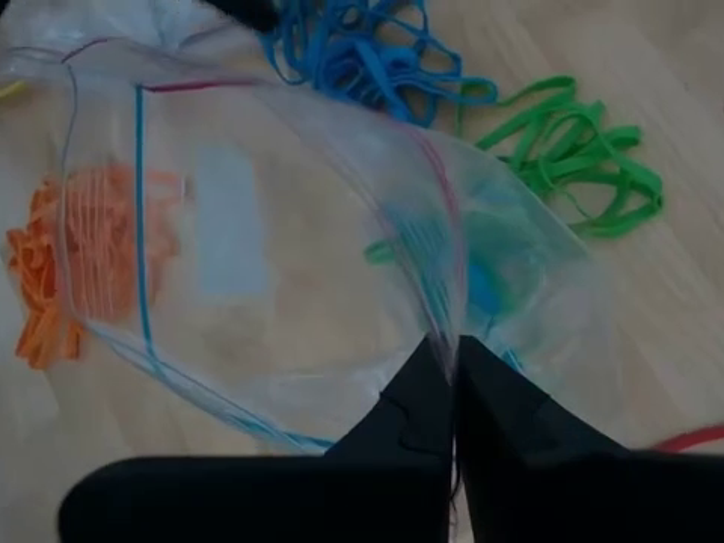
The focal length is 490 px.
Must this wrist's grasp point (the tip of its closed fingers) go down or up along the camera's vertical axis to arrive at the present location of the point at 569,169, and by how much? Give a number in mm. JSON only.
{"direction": "up", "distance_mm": 68}

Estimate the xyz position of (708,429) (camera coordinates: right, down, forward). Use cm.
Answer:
(16.1, 7.4, 21.5)

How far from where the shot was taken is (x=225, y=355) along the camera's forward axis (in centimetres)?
31.3

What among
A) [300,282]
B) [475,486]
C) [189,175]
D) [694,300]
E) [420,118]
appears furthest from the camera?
[189,175]

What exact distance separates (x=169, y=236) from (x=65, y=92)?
0.146 meters

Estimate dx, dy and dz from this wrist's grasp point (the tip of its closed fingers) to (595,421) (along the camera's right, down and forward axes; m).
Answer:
(0.096, 0.055, 0.125)

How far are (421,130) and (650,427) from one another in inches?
7.44

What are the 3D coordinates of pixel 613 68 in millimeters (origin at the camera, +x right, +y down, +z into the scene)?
(128, -103, 239)

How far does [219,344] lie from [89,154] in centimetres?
17.2

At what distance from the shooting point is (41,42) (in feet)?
1.237

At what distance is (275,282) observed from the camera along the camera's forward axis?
303 mm

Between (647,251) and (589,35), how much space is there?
115 mm

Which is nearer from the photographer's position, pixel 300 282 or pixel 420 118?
pixel 420 118

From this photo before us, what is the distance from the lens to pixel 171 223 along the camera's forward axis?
1.088ft

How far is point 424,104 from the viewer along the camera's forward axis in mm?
272

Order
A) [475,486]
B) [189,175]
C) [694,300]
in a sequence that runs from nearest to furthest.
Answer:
[475,486], [694,300], [189,175]

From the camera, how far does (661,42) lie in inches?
9.12

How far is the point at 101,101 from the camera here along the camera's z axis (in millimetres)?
359

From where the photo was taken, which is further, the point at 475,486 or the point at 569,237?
the point at 569,237

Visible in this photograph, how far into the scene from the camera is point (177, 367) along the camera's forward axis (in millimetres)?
325

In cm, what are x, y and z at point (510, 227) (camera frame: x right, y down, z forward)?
(7.6, -2.3, 24.5)

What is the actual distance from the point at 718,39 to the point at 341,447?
27.3 cm

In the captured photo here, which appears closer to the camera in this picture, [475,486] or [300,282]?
[475,486]

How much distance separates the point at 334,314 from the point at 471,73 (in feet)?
0.511

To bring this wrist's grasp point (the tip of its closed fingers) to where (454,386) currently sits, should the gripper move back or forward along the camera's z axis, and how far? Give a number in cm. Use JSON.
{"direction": "back", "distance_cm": 2.8}

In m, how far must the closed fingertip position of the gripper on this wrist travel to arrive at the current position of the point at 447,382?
0.031

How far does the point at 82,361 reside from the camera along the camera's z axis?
1.159 ft
